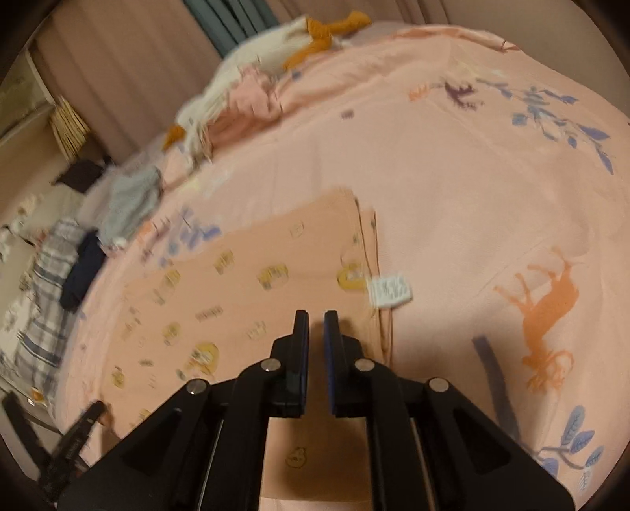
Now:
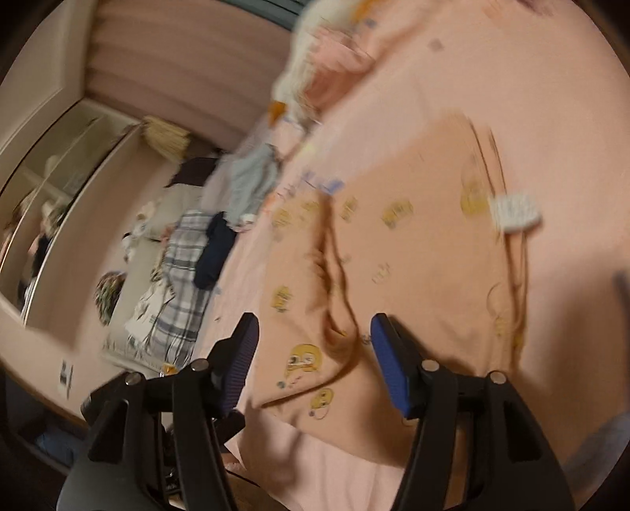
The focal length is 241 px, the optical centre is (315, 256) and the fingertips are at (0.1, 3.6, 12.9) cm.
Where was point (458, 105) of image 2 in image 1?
[349, 178]
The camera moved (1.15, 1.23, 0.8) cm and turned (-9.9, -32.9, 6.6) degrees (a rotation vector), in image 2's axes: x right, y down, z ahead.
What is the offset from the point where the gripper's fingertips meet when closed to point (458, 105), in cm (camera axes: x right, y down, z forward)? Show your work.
Match in image 1: (349, 178)
Lens distortion: too large to triangulate
Estimated depth: about 15.6 cm
Right of the camera: about 12.9 cm
Down from the camera: about -13.6 cm
Offset = (right, down, depth) - fingertips = (12.9, -13.6, 15.6) - (0.1, 3.6, 12.9) = (12.8, -17.2, 2.7) cm
Between the fingers? no
